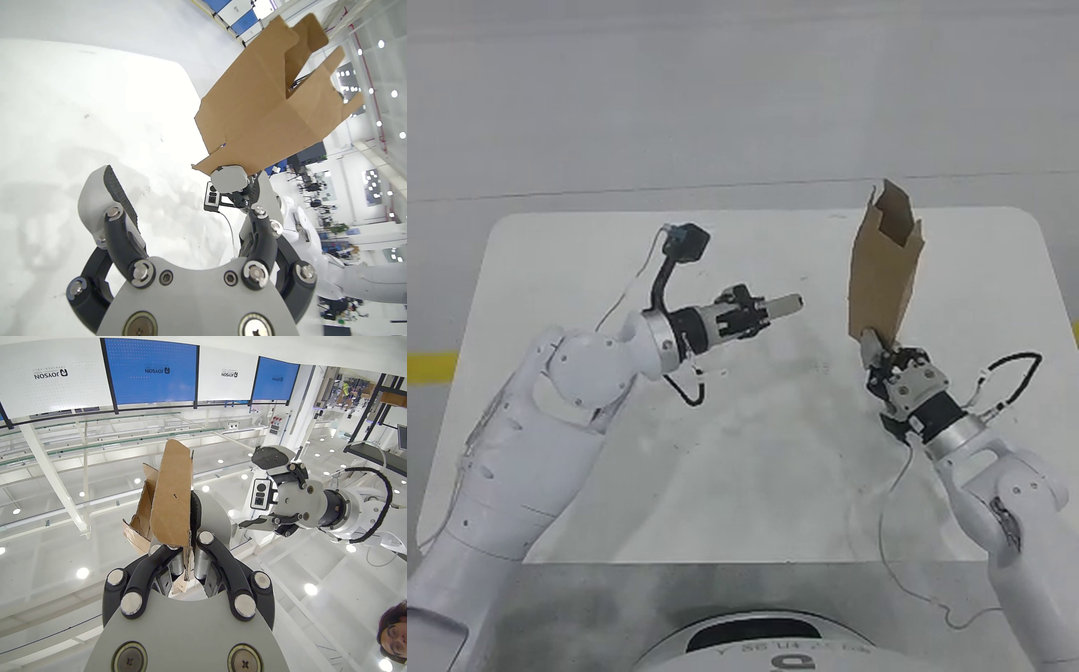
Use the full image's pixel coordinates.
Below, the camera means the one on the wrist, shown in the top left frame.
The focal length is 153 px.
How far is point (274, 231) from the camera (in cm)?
8.4
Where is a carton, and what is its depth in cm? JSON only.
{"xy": [270, 105], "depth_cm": 14.4}
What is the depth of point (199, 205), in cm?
41.6
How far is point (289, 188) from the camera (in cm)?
517.9
